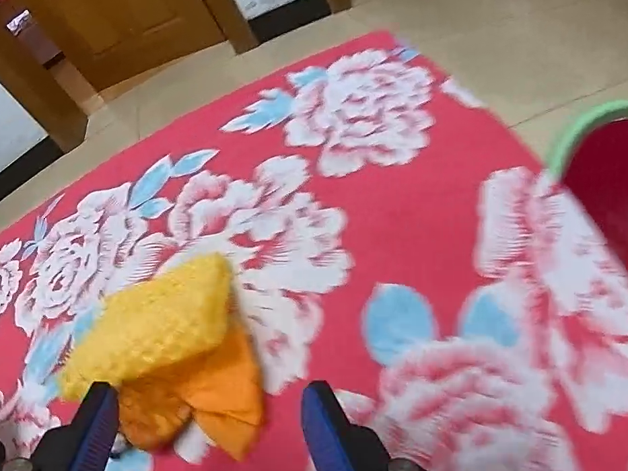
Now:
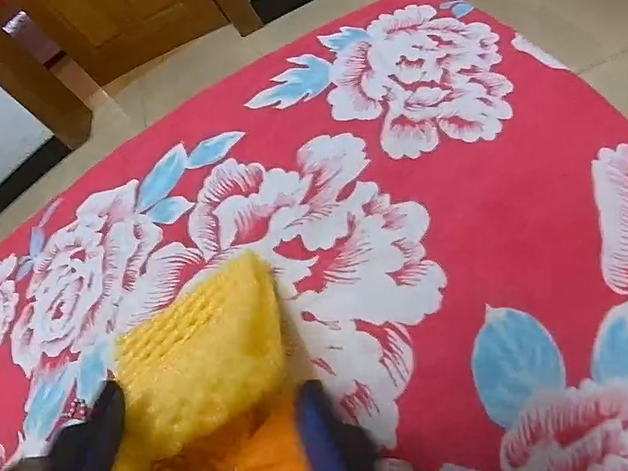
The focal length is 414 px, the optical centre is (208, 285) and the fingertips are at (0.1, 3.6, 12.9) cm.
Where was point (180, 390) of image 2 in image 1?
[152, 340]
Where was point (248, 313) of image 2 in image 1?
[209, 290]
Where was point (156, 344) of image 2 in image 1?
[136, 308]
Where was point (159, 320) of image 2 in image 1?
[139, 291]
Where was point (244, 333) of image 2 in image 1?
[205, 303]
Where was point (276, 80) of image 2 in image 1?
[248, 109]
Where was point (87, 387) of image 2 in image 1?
[80, 341]
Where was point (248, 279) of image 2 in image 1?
[211, 267]
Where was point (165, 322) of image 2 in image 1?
[145, 292]
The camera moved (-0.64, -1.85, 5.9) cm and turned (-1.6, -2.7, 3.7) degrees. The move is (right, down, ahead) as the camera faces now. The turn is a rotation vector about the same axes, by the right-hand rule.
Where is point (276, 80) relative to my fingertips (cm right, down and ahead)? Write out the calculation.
In image 1: (248, 109)
Lens distortion: too large to triangulate
Depth: about 23.2 cm
Right of the camera: about 4.2 cm
Down from the camera: about -12.7 cm
From the fingertips = (right, down, depth) - fingertips = (4.2, -12.7, 23.2) - (0.1, 3.6, 12.9) = (4.1, -16.3, 10.3) cm
Would the fingertips close on that exact spot? no
